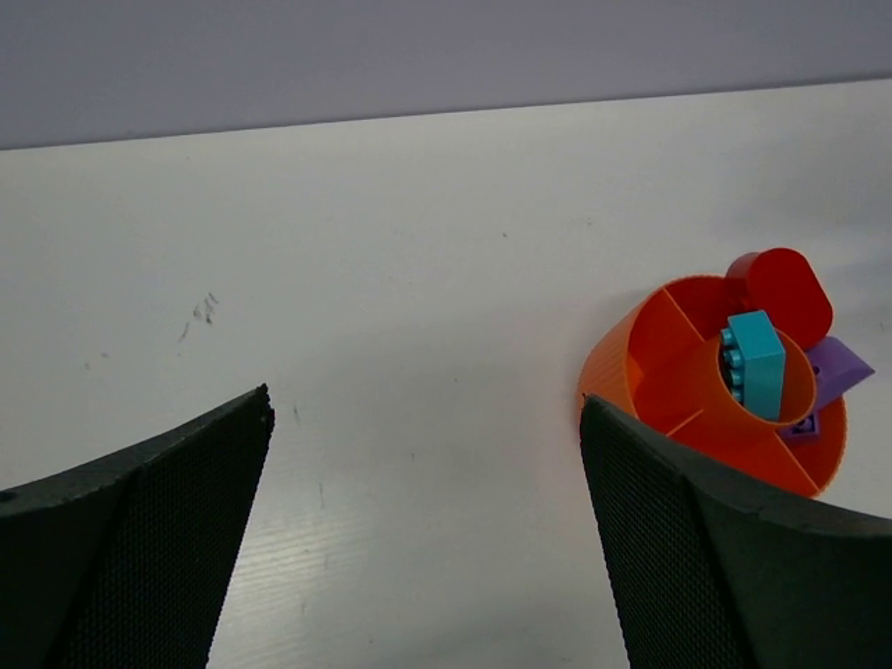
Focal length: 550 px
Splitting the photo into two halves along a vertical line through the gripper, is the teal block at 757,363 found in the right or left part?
right
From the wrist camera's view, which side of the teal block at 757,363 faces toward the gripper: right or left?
left
